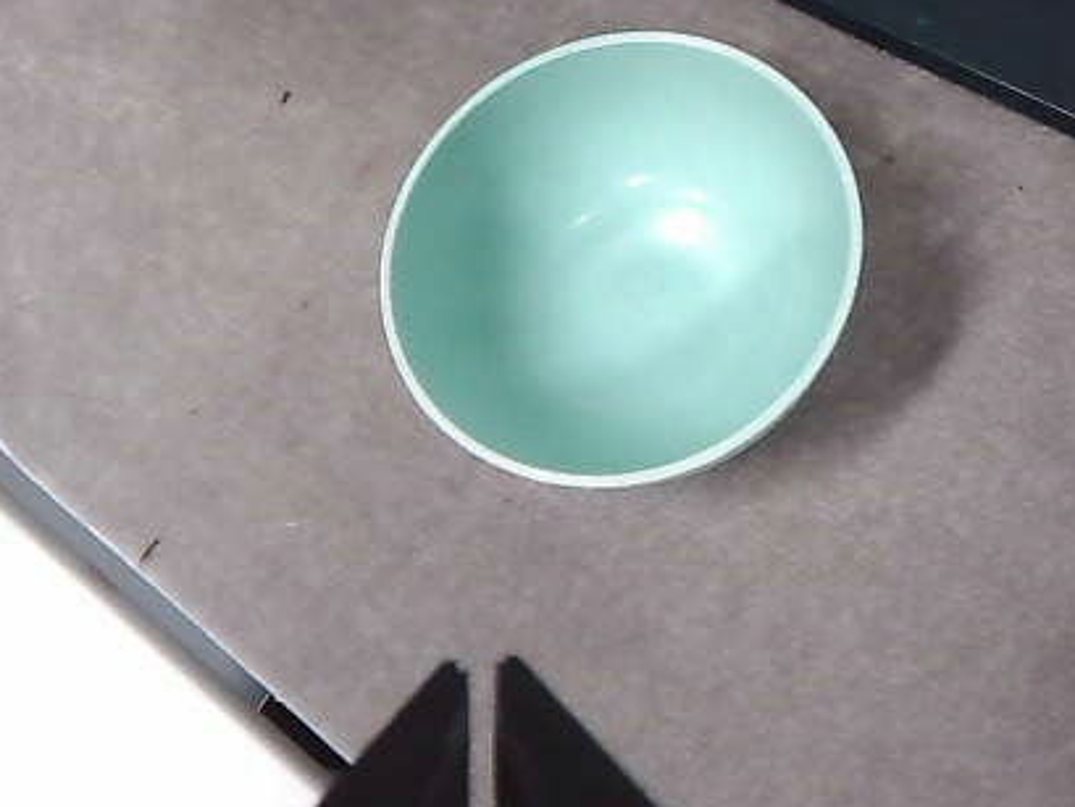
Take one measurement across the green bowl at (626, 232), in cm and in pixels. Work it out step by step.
Real size ≈ 11.2 cm
Edge pixels: (382, 258), (860, 258)
Apparent size = 860 − 382 = 478 px
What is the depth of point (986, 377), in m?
0.31
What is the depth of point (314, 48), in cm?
40.6
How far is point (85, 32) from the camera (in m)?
0.44
